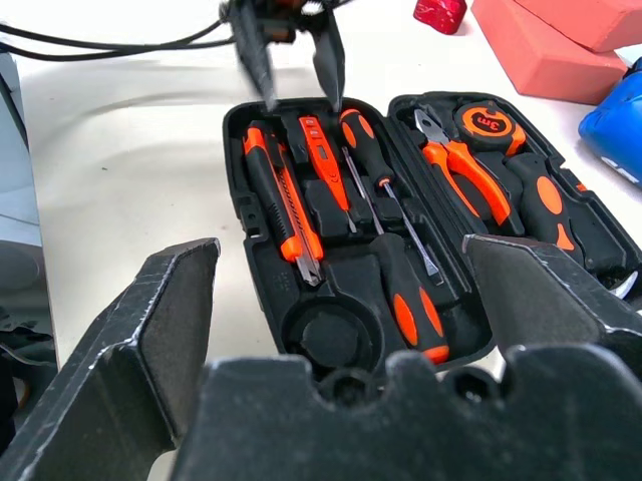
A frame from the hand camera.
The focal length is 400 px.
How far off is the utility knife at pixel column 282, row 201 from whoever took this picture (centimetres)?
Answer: Looks like 26.9cm.
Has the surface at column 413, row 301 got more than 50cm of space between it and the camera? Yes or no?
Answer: No
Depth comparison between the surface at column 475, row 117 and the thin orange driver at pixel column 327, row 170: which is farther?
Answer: Looks like the surface at column 475, row 117.
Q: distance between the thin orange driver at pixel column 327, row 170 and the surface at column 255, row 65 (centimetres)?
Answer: My estimate is 9.1cm.
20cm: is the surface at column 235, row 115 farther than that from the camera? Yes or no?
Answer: Yes
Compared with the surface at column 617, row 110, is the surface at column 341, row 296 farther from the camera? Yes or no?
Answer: No
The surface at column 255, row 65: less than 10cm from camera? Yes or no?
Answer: No
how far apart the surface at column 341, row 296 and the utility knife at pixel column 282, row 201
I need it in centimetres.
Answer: Approximately 7.7cm.
